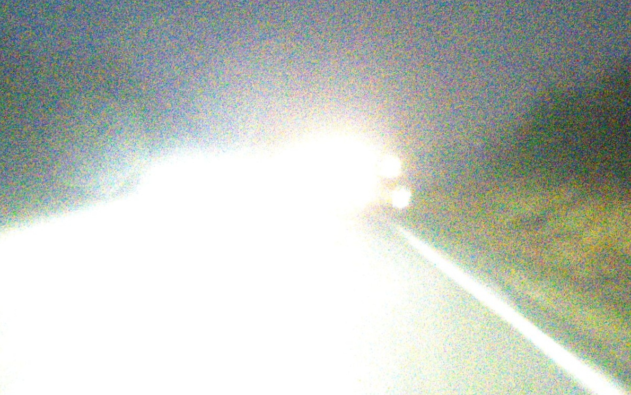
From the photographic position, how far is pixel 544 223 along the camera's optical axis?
24.3m

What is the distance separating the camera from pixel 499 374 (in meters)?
6.78

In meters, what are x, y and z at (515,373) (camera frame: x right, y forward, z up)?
(1.62, 6.86, -1.35)

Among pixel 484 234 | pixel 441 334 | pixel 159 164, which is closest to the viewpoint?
pixel 441 334

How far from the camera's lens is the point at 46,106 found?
36627mm

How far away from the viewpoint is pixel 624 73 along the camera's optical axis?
2457 cm

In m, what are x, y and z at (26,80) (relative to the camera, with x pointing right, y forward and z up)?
(-11.74, 35.43, 4.52)

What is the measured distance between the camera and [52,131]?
33750 millimetres

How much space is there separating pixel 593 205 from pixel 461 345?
1610 centimetres

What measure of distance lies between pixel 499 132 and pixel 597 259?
20316 millimetres

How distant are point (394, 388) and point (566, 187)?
74.8 ft

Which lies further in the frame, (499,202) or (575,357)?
(499,202)

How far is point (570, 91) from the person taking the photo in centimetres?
2902

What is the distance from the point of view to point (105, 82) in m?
42.7

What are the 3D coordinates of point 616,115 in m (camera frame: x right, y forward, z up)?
(8.26, 23.04, 2.14)

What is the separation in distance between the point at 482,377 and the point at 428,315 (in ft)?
10.2

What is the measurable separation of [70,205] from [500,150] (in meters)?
18.0

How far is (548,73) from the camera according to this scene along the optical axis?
2897 centimetres

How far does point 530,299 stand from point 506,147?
27.5 metres

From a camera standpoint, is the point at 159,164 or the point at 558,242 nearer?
the point at 558,242

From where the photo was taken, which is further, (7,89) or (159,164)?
(159,164)

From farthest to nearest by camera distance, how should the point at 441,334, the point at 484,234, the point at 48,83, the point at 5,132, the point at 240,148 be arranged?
the point at 240,148
the point at 48,83
the point at 5,132
the point at 484,234
the point at 441,334

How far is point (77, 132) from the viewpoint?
36634mm
